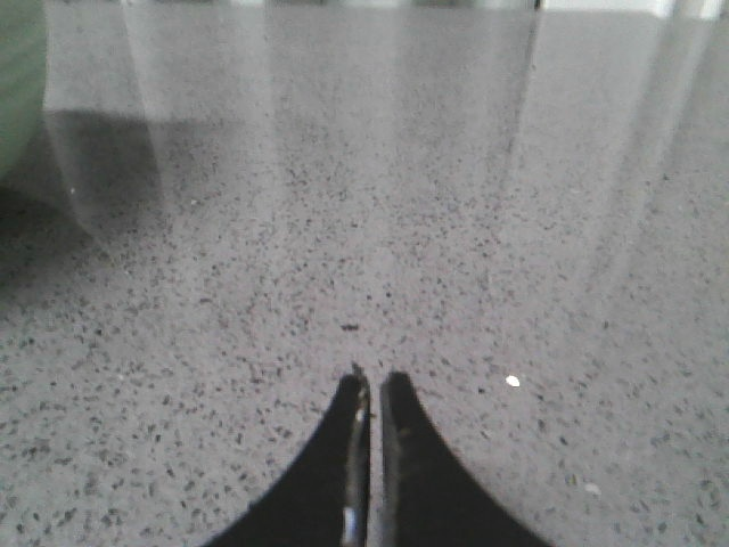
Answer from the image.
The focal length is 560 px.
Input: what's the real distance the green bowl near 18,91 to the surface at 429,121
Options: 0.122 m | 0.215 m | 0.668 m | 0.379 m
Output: 0.215 m
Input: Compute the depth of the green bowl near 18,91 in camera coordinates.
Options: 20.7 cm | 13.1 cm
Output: 20.7 cm
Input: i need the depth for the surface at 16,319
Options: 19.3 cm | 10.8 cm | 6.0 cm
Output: 19.3 cm
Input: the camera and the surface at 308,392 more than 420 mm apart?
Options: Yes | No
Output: No
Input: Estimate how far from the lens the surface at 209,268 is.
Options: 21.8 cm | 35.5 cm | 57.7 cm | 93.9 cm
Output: 21.8 cm
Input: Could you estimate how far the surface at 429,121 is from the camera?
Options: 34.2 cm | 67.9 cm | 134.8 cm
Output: 34.2 cm
